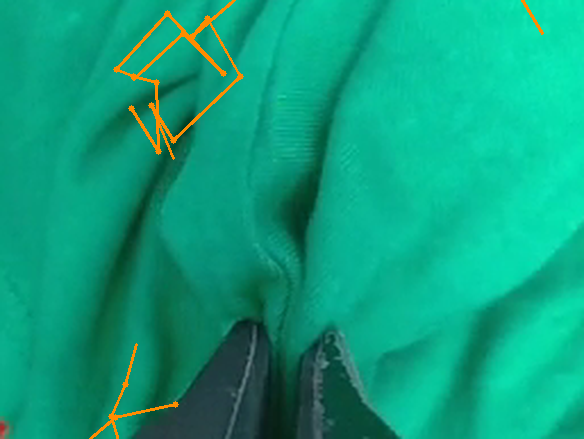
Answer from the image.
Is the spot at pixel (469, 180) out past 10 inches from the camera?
No
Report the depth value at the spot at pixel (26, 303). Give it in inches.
6.9
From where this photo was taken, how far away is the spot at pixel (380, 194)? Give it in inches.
5.6
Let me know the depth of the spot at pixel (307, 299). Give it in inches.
5.4
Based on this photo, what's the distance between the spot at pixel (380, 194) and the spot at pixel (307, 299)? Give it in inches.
0.8
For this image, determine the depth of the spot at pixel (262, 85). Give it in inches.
5.8
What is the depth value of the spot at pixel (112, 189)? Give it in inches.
6.3
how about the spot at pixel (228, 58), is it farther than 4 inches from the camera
Yes
